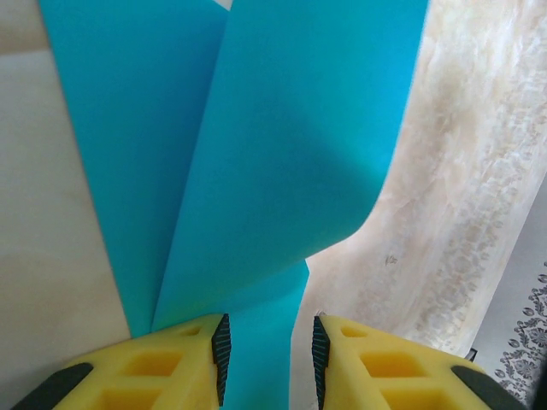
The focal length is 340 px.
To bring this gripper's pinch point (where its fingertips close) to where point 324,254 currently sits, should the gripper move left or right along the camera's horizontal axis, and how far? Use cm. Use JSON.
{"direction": "right", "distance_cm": 1.9}

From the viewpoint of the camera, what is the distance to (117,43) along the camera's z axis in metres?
0.054

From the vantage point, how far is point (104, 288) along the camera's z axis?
6.7 centimetres

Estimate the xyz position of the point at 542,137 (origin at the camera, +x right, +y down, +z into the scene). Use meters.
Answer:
(0.287, -0.074, 0.347)

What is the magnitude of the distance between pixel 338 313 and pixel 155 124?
115 millimetres

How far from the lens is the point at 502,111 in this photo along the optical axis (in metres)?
0.219

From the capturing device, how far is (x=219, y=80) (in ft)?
0.200

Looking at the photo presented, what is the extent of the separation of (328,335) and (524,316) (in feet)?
2.064

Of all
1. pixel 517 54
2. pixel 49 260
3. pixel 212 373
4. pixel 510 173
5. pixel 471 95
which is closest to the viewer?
pixel 49 260

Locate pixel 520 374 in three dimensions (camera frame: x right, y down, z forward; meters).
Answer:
(0.413, 0.272, 0.543)

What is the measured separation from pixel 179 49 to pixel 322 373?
8.2 cm

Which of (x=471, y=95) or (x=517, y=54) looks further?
(x=517, y=54)

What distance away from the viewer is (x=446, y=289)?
27.2cm

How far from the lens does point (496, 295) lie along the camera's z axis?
565 mm

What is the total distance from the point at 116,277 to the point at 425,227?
16.7cm

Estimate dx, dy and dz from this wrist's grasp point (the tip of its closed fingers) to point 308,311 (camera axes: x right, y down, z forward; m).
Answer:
(0.014, 0.005, 0.032)

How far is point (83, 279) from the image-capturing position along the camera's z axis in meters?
0.063

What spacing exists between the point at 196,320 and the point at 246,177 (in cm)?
4.1

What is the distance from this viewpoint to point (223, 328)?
85 millimetres

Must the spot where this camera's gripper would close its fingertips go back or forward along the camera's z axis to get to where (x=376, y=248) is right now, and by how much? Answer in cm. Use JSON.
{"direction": "forward", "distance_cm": 5.6}

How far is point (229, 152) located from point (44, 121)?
30mm

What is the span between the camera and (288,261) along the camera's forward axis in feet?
0.268

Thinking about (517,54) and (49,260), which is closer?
(49,260)

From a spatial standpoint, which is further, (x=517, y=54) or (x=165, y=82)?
(x=517, y=54)

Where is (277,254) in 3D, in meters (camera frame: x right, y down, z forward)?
(0.002, 0.011, 0.078)

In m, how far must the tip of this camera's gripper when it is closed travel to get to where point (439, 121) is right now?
0.122

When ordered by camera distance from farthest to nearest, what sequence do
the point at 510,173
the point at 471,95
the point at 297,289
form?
the point at 510,173, the point at 471,95, the point at 297,289
